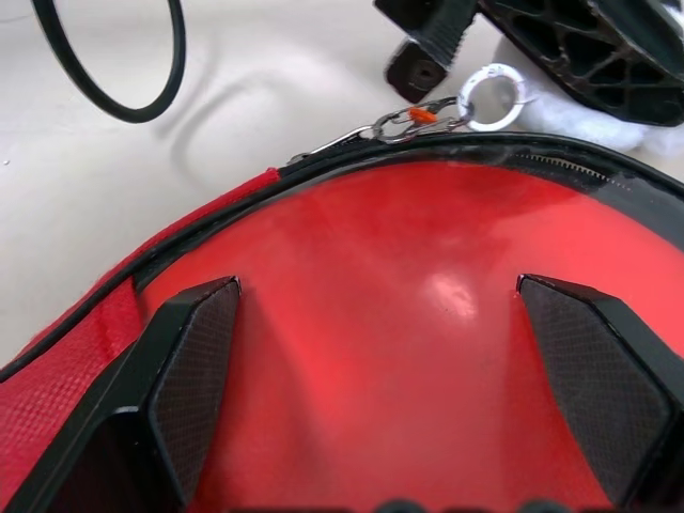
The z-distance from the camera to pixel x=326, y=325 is 101 mm.
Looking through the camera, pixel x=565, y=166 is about 125 mm away.
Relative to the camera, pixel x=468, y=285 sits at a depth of 108 mm.
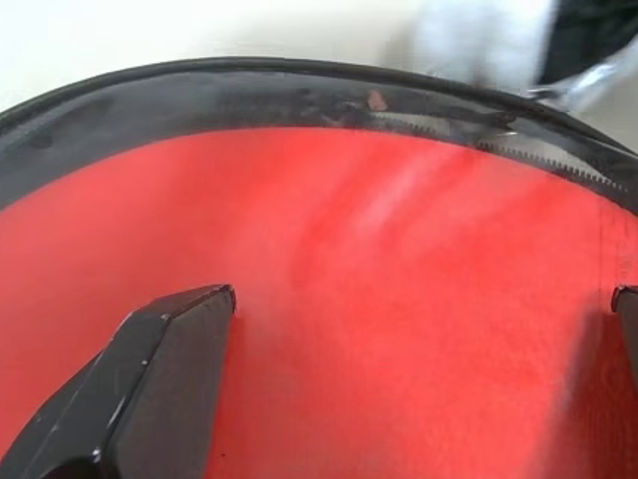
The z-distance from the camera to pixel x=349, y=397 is 96 mm.
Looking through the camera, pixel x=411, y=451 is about 89 mm away.
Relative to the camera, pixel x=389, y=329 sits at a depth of 103 mm.
